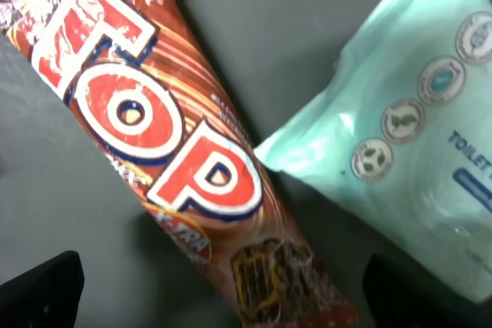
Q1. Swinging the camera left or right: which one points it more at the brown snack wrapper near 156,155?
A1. left

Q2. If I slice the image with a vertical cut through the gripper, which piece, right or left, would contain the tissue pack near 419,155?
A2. right

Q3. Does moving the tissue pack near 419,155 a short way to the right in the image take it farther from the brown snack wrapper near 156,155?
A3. yes

